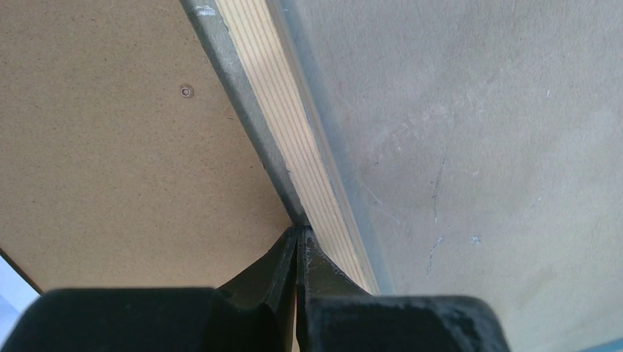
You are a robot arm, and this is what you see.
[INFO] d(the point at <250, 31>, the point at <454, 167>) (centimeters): 10.8
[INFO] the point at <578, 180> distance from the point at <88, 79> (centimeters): 22.8
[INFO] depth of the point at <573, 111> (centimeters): 14.4
